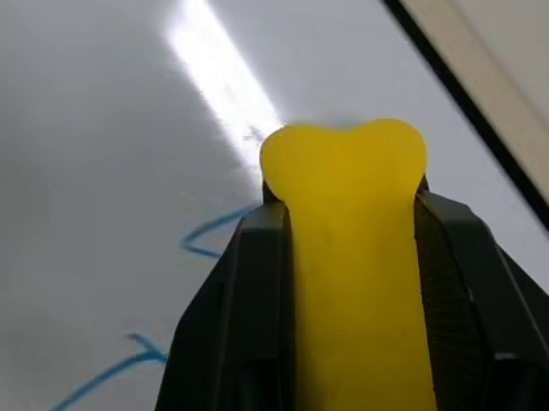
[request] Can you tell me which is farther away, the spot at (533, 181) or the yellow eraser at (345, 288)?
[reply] spot at (533, 181)
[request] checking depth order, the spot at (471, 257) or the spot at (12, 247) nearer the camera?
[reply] spot at (471, 257)
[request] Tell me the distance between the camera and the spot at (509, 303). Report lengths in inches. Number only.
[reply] 2.6
